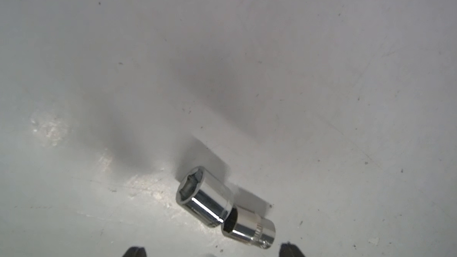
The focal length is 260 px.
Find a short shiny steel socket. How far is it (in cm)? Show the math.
Pixel: (204, 195)
Edge pixels: (183, 179), (228, 215)
Size in the image = sqrt((228 - 183)**2 + (215 - 179)**2) = 58 px
True size ~ 2.6 cm
Depth = focal length * true size / size in the image = 260 * 2.6 / 58 = 11.7 cm
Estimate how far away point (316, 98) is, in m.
0.130
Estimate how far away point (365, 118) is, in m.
0.139
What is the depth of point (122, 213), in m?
0.128
